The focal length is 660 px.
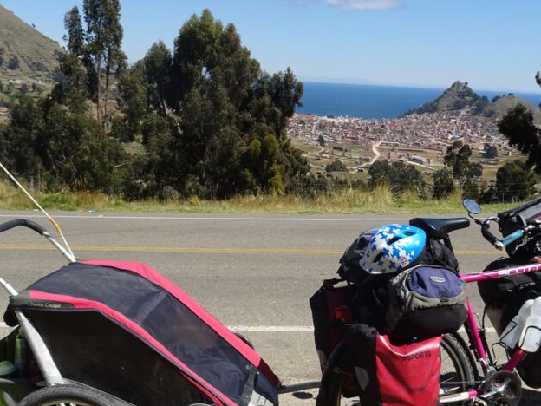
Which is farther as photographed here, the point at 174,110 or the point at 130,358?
the point at 174,110

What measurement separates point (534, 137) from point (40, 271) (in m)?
26.2

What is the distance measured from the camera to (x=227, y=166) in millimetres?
37332

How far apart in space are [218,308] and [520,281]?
353 centimetres

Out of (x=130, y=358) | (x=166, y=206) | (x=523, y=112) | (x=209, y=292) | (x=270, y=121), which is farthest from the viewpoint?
(x=270, y=121)

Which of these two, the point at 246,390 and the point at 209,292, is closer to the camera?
the point at 246,390

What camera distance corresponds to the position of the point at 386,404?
341 centimetres

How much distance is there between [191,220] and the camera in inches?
490

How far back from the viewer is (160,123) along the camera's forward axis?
1846 inches

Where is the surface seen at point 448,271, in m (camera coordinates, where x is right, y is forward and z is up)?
(0.98, 3.58, -0.38)

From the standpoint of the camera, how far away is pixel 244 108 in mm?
41891

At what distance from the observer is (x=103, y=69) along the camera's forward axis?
49.2 m

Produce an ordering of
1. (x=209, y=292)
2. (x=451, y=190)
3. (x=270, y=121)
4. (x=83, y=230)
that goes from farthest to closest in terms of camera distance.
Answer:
(x=270, y=121)
(x=451, y=190)
(x=83, y=230)
(x=209, y=292)

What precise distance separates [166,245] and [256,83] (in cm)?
3358

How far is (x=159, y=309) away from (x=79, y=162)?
36984 millimetres

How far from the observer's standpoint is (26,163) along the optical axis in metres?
52.5

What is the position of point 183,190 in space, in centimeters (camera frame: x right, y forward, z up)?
(-468, 3604, 65)

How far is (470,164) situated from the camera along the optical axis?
48218 millimetres

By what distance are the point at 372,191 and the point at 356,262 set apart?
12.6m

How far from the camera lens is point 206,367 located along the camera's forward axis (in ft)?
11.9

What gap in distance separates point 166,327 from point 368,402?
1194mm

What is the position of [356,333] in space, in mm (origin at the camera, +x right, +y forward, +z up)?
(456, 3442, -689)

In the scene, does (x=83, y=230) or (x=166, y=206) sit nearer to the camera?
(x=83, y=230)
